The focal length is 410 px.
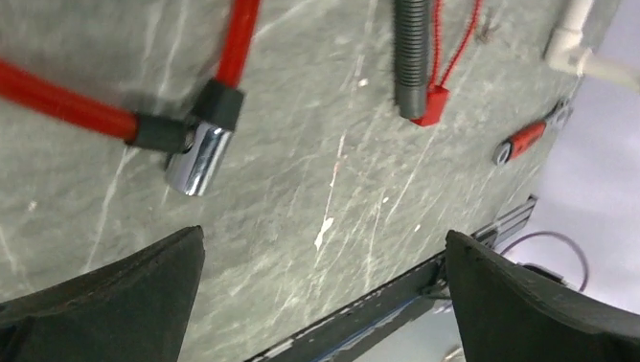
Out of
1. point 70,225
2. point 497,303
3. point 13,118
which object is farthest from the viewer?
point 70,225

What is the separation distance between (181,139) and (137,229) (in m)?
0.07

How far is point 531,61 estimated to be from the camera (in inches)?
19.85

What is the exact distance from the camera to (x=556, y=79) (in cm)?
59.6

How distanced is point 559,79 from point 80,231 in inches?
25.54

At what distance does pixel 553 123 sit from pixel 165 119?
640mm

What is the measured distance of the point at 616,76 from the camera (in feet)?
1.52

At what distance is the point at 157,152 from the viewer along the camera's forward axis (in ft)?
0.74

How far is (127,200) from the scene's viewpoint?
22.5cm

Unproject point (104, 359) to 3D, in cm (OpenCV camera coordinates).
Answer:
(-4.6, 3.8, 8.9)

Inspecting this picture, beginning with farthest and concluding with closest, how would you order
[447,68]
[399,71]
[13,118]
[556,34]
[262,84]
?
1. [556,34]
2. [447,68]
3. [399,71]
4. [262,84]
5. [13,118]

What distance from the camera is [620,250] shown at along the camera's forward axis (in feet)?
2.48

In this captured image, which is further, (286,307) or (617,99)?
(617,99)

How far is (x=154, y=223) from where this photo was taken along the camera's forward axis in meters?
0.24

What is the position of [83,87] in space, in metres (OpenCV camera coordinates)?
(-0.103, -0.041, 0.187)

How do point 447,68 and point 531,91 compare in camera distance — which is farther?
point 531,91

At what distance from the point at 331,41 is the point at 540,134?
0.48 meters

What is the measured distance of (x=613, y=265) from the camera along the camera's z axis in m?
0.77

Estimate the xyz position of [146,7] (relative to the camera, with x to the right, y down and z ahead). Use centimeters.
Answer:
(-7.7, -7.7, 18.8)

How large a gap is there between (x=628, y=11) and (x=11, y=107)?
866 millimetres

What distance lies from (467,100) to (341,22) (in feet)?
0.72

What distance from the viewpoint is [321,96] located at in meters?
0.29
